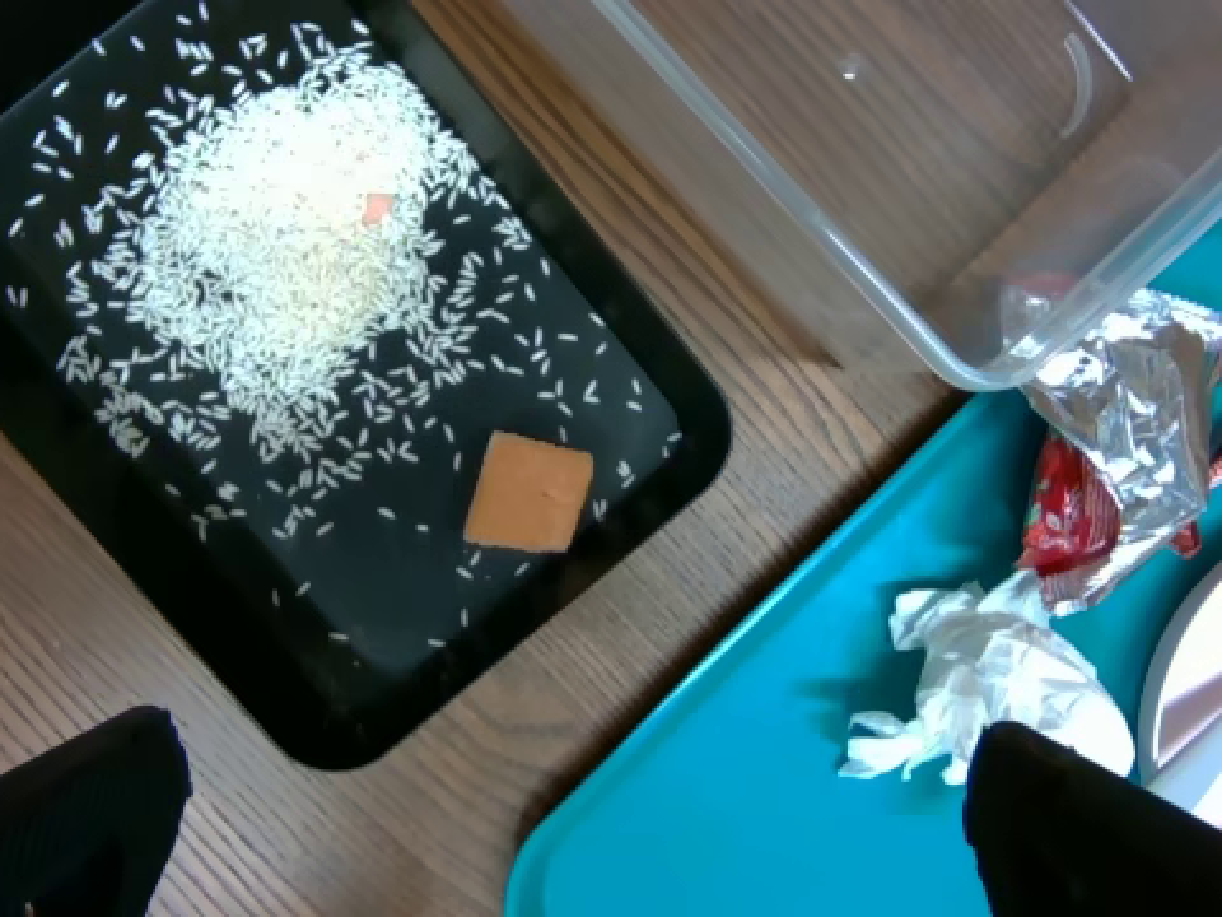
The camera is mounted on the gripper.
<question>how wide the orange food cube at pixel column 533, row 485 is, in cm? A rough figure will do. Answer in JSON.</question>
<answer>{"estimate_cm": 4}</answer>
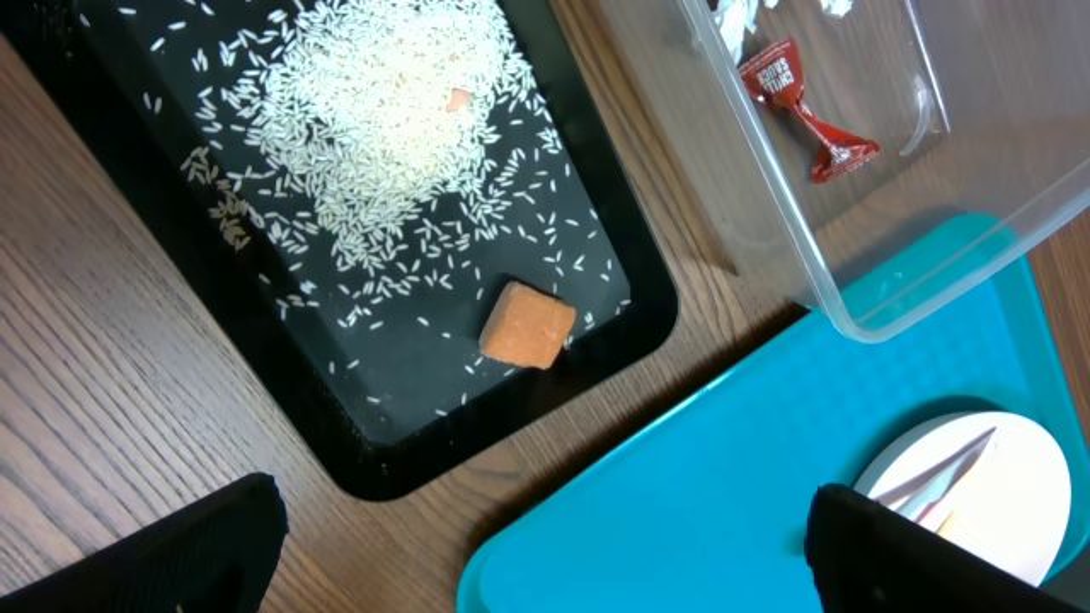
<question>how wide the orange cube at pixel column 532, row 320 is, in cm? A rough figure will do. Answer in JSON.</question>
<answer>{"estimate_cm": 4}</answer>
